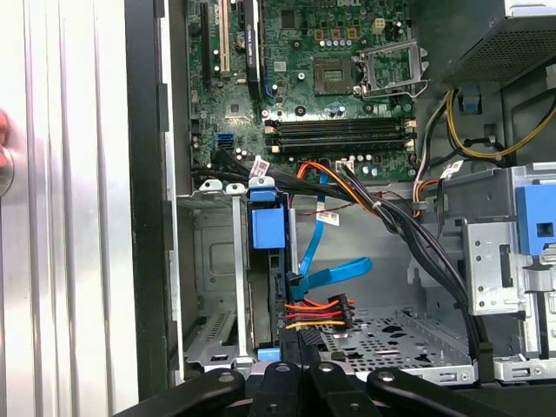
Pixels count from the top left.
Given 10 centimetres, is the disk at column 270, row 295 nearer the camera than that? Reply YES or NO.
NO
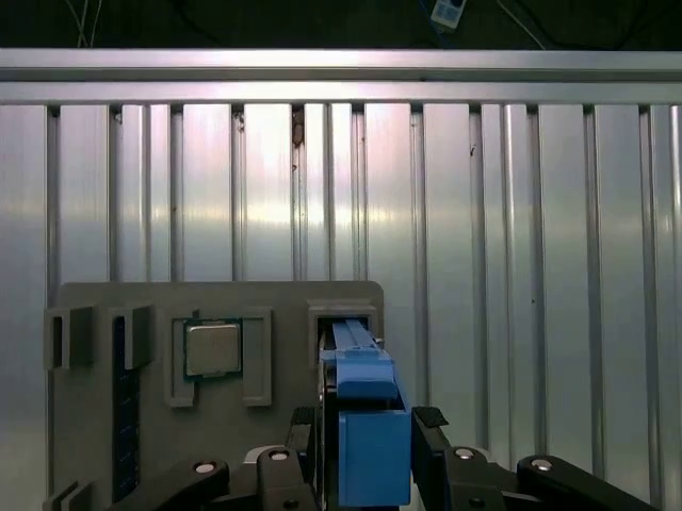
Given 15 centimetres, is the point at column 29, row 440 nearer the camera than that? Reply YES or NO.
NO
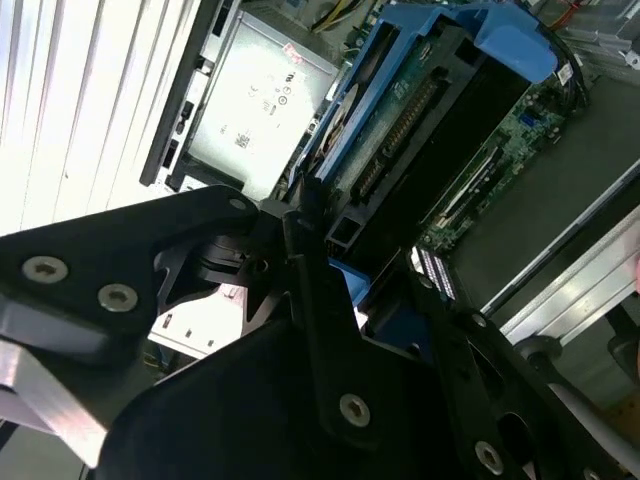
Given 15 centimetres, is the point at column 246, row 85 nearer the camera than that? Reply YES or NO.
NO
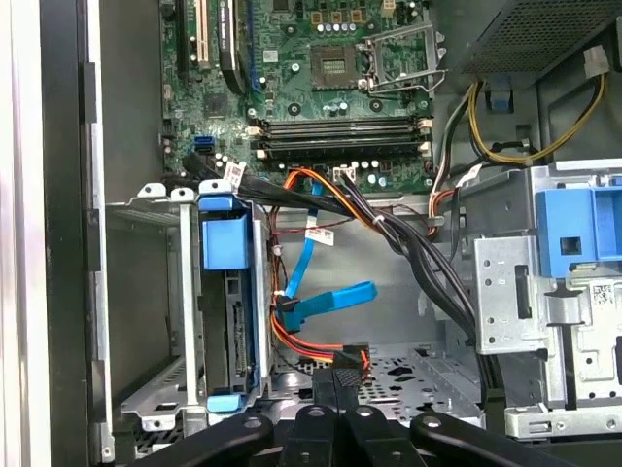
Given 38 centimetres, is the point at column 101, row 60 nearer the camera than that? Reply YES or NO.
YES
